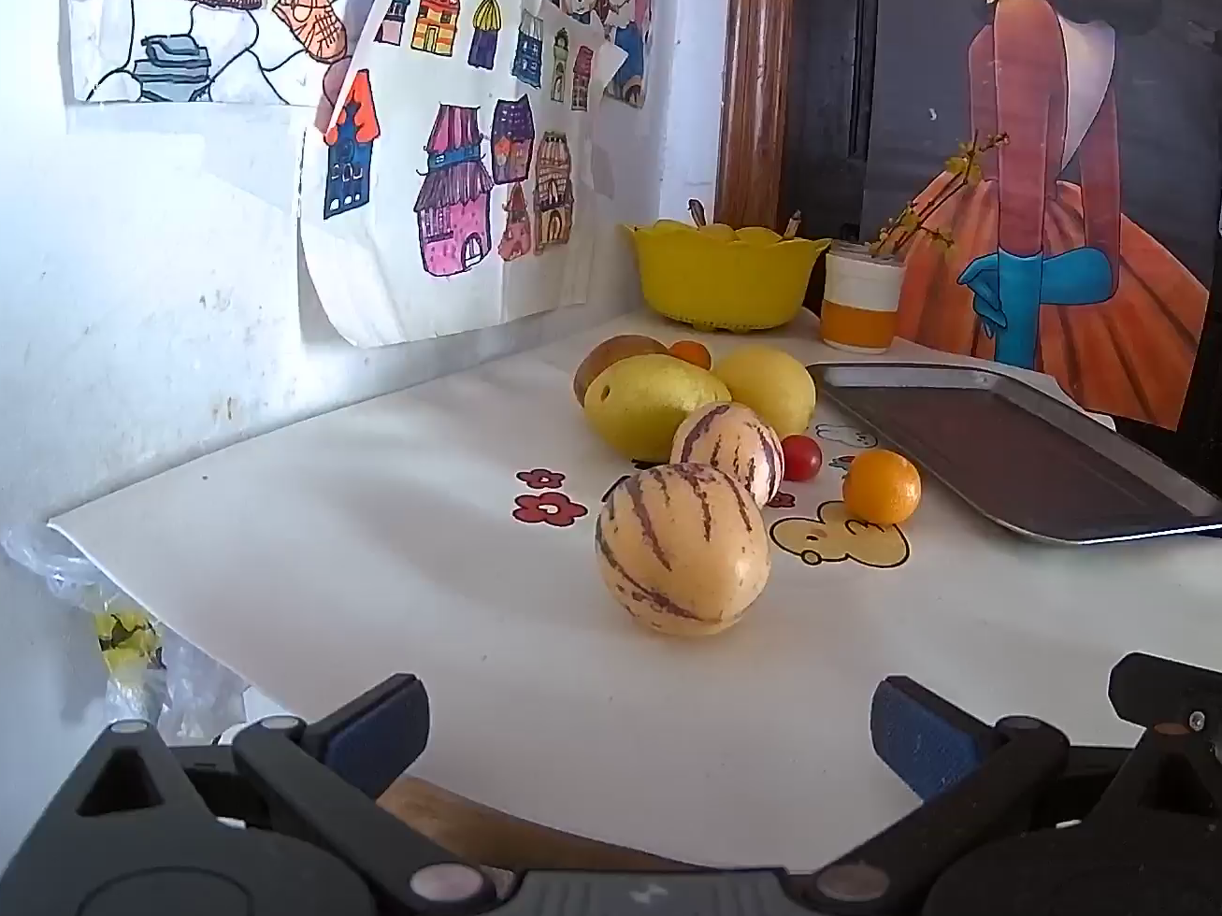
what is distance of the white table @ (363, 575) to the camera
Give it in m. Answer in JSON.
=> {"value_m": 0.211}
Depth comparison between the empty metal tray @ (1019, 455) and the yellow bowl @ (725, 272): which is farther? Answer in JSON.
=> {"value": "yellow bowl"}
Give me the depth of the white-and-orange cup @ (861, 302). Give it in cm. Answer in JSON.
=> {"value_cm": 63.4}
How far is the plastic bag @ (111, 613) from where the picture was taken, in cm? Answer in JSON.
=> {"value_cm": 19.2}
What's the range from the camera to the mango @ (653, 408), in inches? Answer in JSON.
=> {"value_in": 12.5}
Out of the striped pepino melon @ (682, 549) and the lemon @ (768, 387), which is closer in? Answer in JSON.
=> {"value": "striped pepino melon"}
